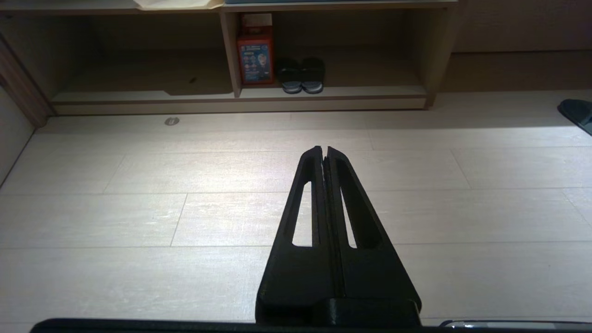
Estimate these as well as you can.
Q: What's the z-distance of the shoe shelf @ (351, 93) from the camera in cm? Digits only.
A: 126.0
Q: If you measured straight from the shoe shelf @ (351, 93) to pixel (452, 152) with a ruler, what would you get in cm? Digits only.
A: 45.8
Q: Depth reading at pixel (234, 216) in cm? Digits only.
A: 91.3
Q: So is pixel (477, 127) further from the camera than 80 centimetres, would you say? True or false?
A: True
Q: Give me the depth of pixel (560, 70). (Unit: cm) Digits only.
A: 148.9
Q: closest to cam between pixel (83, 38) and pixel (452, 152)?
A: pixel (452, 152)
Q: distance from pixel (83, 38) to pixel (284, 160) in cm? Digits only.
A: 121.0
Q: what's the real distance pixel (477, 127) to pixel (560, 70)
(Unit: cm) Digits only.
A: 72.7
